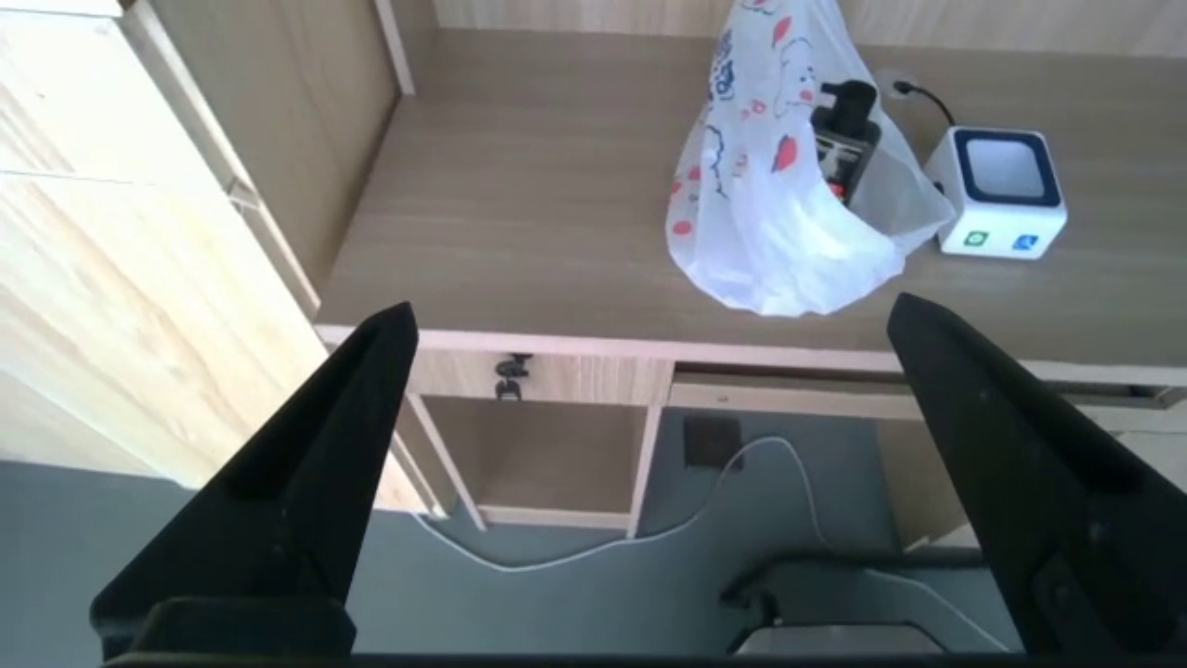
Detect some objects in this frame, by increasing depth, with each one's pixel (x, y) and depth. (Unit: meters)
wooden cabinet: [180, 180]; 0.458 m
white plastic bag: [753, 221]; 0.494 m
black bottle: [846, 138]; 0.526 m
white cube device: [1004, 192]; 0.553 m

